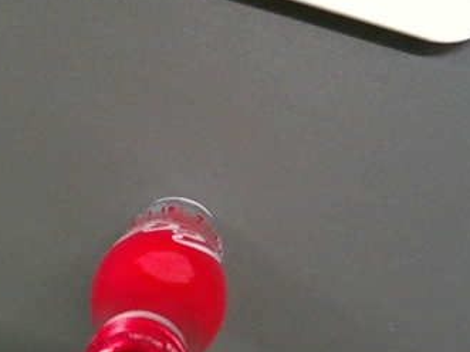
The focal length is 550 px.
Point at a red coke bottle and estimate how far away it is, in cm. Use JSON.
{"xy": [158, 291], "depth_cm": 18.1}
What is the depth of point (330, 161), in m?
0.297
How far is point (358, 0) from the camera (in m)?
0.280
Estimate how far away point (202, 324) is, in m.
0.186
